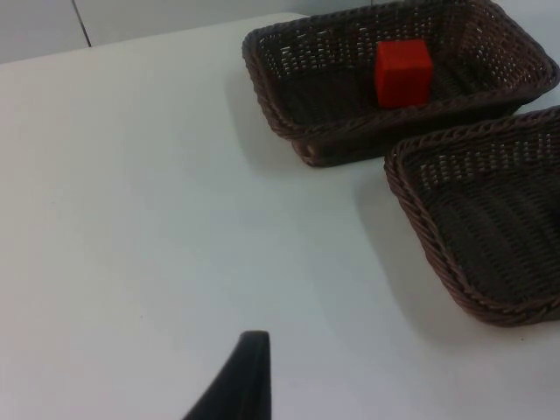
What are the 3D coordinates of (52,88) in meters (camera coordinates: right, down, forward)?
(-0.284, -0.161, 0.664)

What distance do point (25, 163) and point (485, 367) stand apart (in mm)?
493

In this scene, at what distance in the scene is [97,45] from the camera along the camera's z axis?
721mm

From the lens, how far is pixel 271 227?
0.505 m

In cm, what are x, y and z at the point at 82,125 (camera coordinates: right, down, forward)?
(-22.9, -10.8, 61.6)

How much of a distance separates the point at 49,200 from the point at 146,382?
0.232 meters

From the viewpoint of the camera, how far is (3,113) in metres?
0.638

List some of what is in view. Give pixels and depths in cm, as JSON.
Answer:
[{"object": "red cube", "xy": [404, 73], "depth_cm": 54.2}]

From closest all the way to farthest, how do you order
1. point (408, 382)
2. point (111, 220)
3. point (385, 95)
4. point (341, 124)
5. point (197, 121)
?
point (408, 382)
point (341, 124)
point (111, 220)
point (385, 95)
point (197, 121)

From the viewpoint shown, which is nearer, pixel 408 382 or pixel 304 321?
pixel 408 382

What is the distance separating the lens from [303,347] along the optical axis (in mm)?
426

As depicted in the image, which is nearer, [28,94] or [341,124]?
[341,124]

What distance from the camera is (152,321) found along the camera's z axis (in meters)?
0.448

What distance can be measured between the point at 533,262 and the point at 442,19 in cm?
32.4

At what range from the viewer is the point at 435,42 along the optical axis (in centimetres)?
64.2

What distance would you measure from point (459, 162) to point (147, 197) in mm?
304

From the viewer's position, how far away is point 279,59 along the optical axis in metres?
0.610

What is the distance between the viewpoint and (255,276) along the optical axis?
471mm
